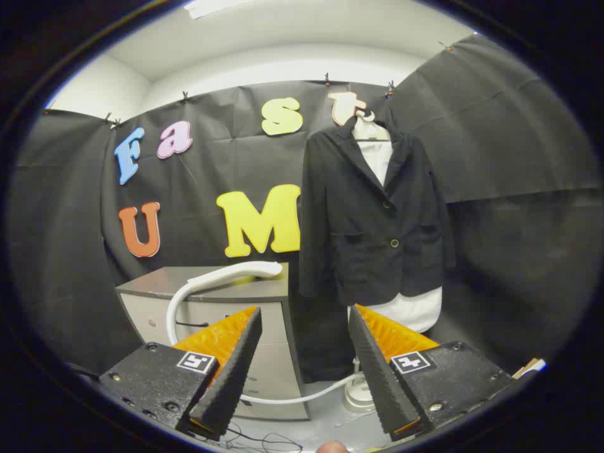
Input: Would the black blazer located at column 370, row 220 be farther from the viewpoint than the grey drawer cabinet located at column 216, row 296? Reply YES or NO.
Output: YES
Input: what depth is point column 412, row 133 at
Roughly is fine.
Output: About 72 cm
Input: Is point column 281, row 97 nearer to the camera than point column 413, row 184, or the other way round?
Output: Point column 413, row 184
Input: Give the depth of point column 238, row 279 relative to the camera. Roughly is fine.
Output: About 55 cm
